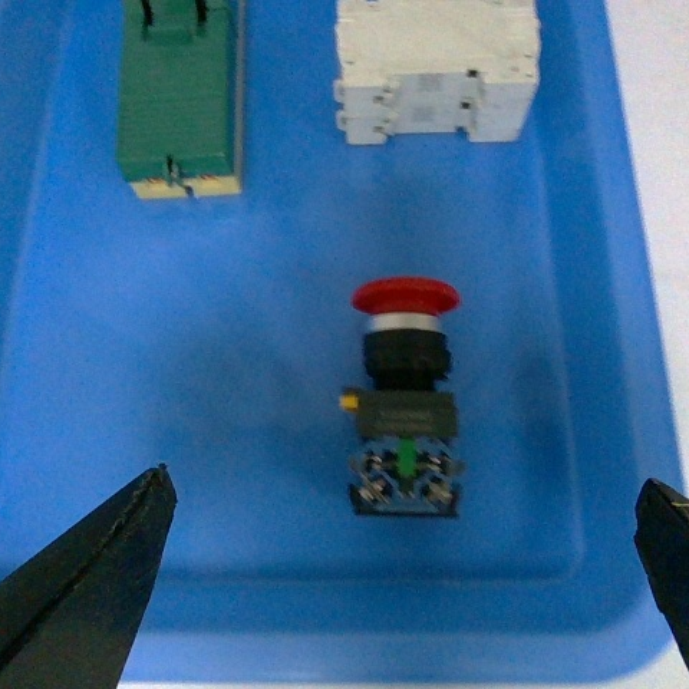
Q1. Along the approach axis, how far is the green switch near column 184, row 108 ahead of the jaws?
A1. Approximately 15.3 cm

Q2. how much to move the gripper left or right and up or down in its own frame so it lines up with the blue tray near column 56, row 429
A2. Left 11.6 cm, down 6.1 cm

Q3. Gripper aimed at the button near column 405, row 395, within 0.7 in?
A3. No

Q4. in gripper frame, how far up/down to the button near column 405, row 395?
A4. Down 3.0 cm

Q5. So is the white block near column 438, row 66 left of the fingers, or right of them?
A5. Right

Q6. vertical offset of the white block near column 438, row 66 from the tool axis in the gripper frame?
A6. Up 5.6 cm

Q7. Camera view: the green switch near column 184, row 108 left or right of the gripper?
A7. Left

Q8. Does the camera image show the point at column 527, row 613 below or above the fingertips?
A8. Below

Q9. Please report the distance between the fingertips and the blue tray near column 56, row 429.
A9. Approximately 16.0 cm

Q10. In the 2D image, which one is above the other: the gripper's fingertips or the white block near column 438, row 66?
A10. The white block near column 438, row 66

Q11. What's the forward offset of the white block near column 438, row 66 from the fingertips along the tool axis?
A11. Approximately 15.1 cm

